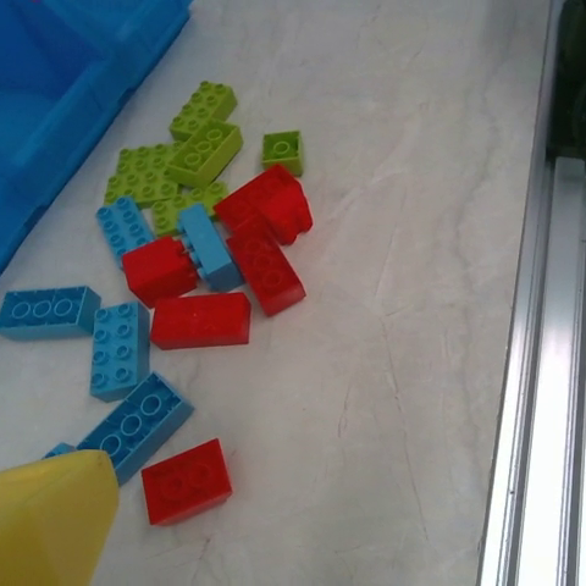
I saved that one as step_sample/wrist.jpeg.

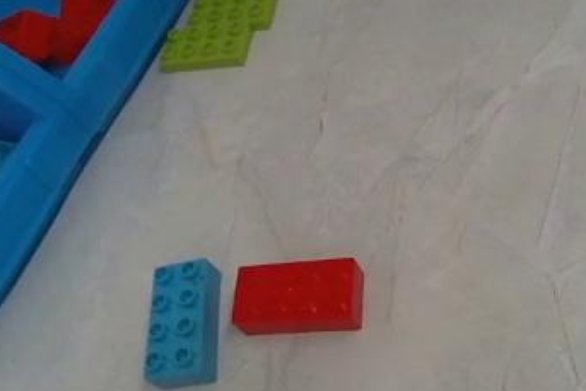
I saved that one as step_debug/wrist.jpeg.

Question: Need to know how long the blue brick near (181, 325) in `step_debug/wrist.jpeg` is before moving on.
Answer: 6.6cm.

